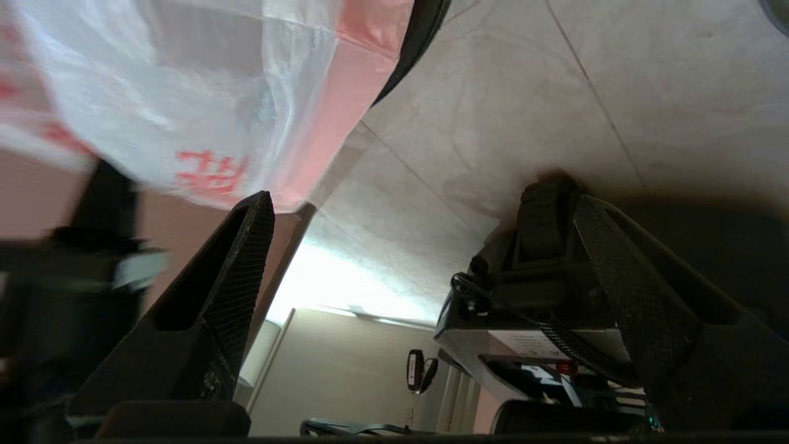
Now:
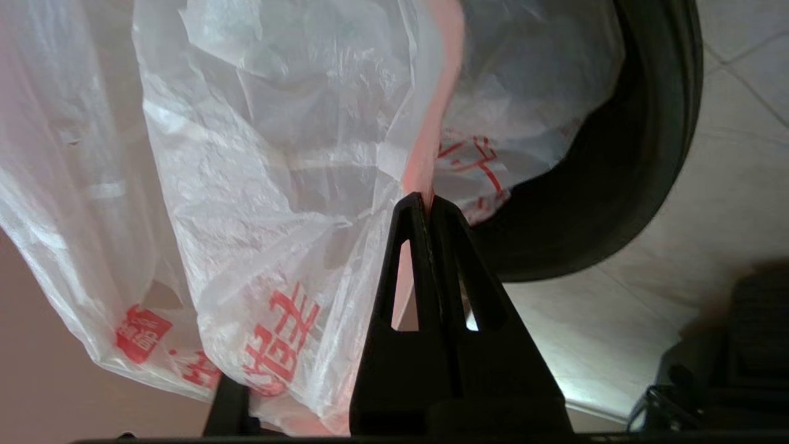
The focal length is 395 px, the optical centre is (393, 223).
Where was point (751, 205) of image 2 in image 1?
[539, 117]
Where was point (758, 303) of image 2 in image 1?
[538, 205]
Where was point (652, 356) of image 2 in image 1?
[463, 266]
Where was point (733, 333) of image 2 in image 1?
[519, 231]
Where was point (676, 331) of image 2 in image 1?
[482, 241]
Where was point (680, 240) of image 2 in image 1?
[488, 151]
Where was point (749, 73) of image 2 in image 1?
out of view
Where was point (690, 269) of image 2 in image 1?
[494, 180]
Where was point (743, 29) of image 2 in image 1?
out of view
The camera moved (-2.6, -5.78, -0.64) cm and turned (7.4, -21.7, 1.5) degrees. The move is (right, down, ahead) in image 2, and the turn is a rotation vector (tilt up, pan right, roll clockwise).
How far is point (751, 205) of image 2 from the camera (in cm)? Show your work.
Same point in image 1: (539, 117)
Lens distortion: too large to triangulate
Depth ≈ 38.4 cm
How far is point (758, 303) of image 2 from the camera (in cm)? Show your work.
Same point in image 1: (538, 205)
Lens distortion: too large to triangulate
Depth ≈ 43.0 cm
